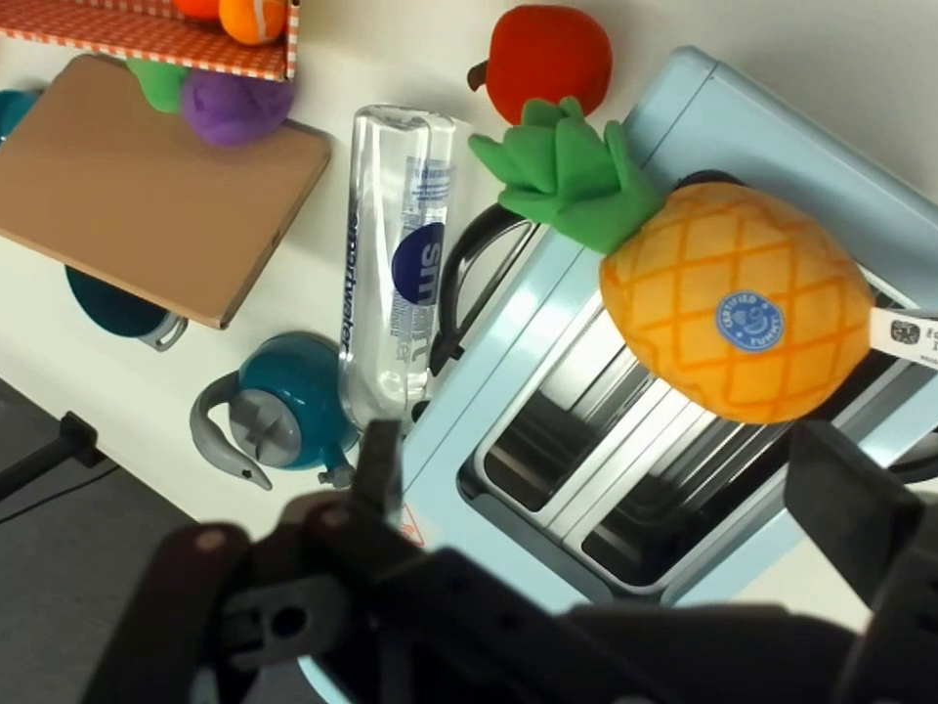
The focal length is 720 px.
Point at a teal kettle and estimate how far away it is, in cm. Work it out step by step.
Location: (294, 390)
Endpoints: (190, 413), (341, 409)
Size in pixels = √((341 - 190)² + (413 - 409)²) = 151 px
Actual size ≈ 12.0 cm
Distance = focal length · actual size / size in pixels = 720 · 12.0 / 151 = 57.2 cm
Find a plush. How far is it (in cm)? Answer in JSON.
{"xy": [735, 303], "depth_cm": 26.1}
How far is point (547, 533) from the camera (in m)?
0.40
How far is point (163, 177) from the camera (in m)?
0.56
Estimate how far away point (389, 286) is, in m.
0.52
